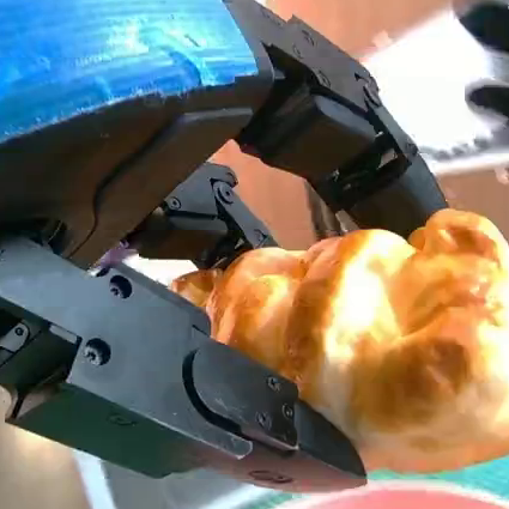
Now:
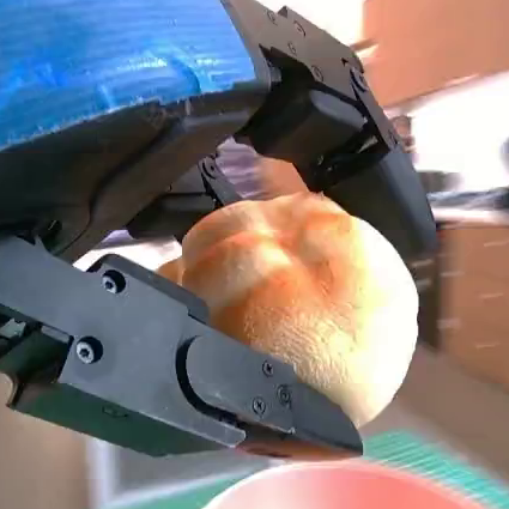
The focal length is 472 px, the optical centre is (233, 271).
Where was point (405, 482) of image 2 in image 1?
[442, 494]
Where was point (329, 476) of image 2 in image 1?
[349, 506]
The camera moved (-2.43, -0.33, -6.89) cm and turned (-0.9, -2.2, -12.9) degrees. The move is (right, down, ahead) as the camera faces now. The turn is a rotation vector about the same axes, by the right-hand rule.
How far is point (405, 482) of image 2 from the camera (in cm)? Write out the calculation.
In image 1: (442, 494)
Lens distortion: small
With the camera's turn undone = (442, 494) rotated by (0.9, 2.2, 12.9) degrees = (407, 532)
Shift in y = 532 - 482 = 50 px
Pixels from centre = 532 - 271 = 261 px
Depth = (focal length × move down - pixels from centre × move ahead) / shift = (472 × (-0.33) - 261 × (-6.89)) / 50 = (-155.76 - (-1798.29)) / 50 = 1642.53 / 50 = 32.9 cm
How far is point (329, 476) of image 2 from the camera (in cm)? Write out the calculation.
In image 1: (349, 506)
Lens distortion: small
With the camera's turn undone = (349, 506) rotated by (0.9, 2.2, 12.9) degrees = (312, 521)
Shift in y = 521 - 476 = 45 px
Pixels from centre = 521 - 271 = 250 px
Depth = (focal length × move down - pixels from centre × move ahead) / shift = (472 × (-0.33) - 250 × (-6.89)) / 45 = (-155.76 - (-1722.5)) / 45 = 1566.74 / 45 = 34.8 cm
